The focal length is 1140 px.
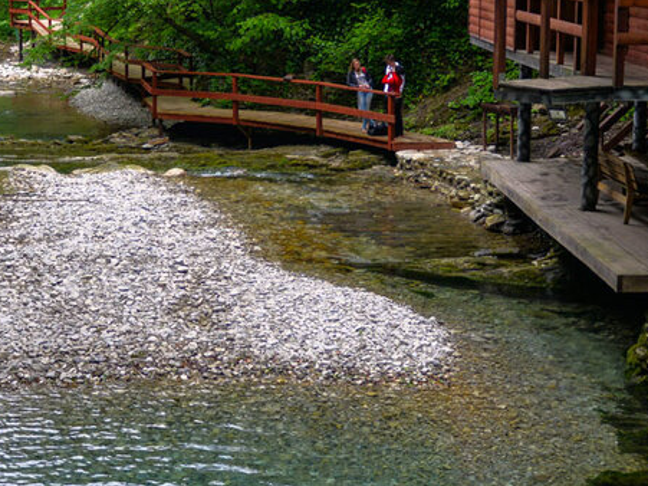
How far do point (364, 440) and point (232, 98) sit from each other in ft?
50.6

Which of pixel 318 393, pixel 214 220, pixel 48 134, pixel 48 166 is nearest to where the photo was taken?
pixel 318 393

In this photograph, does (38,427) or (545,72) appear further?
(545,72)

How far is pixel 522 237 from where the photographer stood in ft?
55.8

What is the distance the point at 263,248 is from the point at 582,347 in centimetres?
520

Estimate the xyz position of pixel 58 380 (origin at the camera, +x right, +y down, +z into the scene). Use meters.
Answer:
(-2.71, 1.39, 11.54)

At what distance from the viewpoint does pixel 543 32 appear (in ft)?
42.4

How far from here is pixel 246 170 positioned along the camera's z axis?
21968mm

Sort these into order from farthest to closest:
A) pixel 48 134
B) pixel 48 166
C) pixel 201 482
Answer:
pixel 48 134
pixel 48 166
pixel 201 482

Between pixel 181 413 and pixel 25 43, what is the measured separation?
102ft

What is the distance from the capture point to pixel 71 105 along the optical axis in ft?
99.1

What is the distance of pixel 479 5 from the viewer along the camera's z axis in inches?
737

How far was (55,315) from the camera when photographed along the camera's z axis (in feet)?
43.5

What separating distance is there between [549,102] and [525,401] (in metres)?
3.26

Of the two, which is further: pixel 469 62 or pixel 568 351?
pixel 469 62

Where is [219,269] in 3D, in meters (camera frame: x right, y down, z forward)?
(-1.40, 0.34, 15.06)

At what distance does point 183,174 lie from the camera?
2132 cm

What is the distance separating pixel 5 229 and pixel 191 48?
1238 cm

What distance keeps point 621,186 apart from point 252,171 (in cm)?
835

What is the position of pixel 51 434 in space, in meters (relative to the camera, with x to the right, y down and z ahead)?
(-2.47, 1.72, 10.28)

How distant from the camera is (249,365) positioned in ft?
39.3

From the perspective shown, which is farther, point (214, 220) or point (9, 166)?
point (9, 166)

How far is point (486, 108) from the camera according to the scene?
23.0 meters
